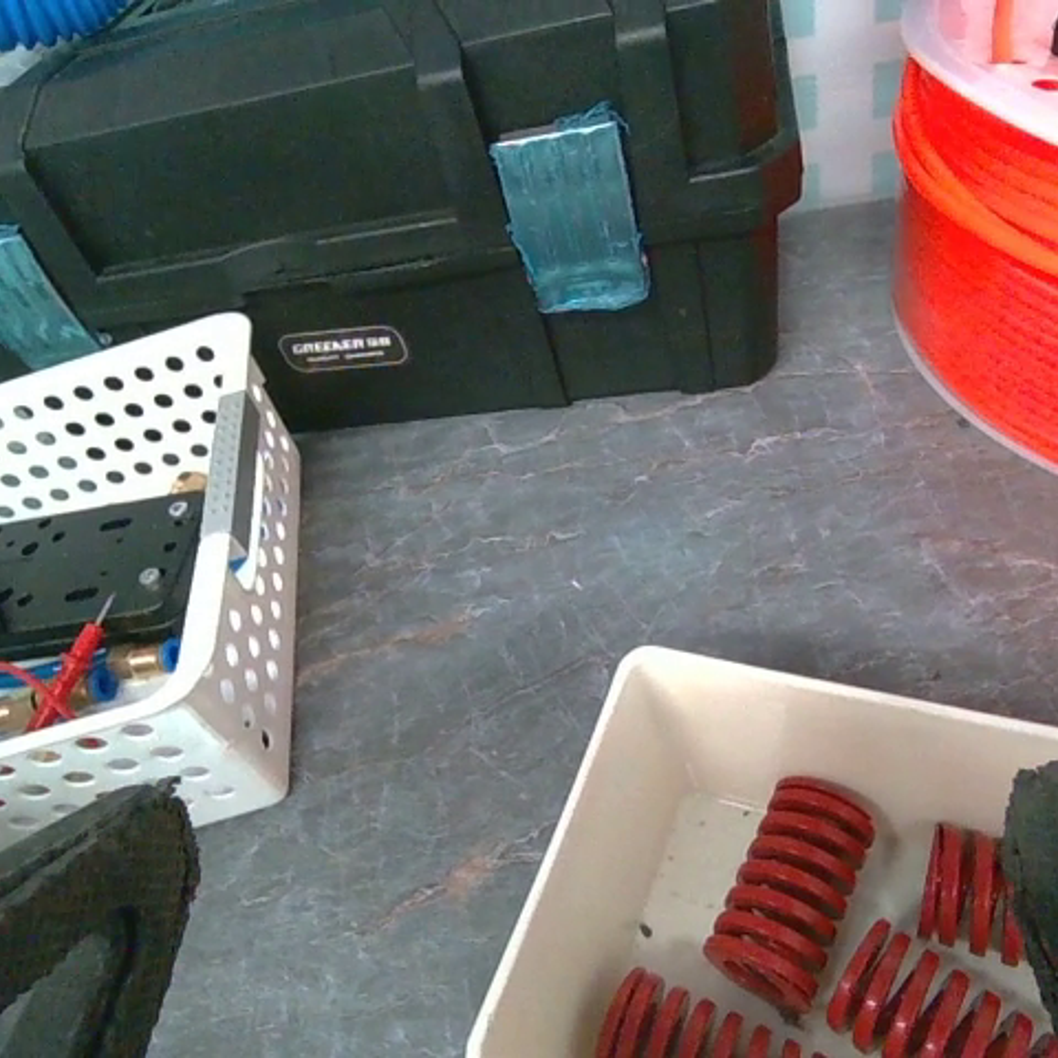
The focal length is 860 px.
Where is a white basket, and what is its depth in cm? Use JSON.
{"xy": [16, 450], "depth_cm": 39.7}
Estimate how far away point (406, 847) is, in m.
0.282
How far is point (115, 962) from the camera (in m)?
0.085
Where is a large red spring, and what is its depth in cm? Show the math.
Location: (785, 904)
Opposite edges: (750, 990), (840, 791)
Apparent size = √((840 - 750)² + (990 - 791)²) = 218 px
Real size ≈ 5.6 cm
Distance from the camera = focal length × real size / apparent size = 860 × 5.6 / 218 = 22.1 cm
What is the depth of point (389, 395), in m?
0.412
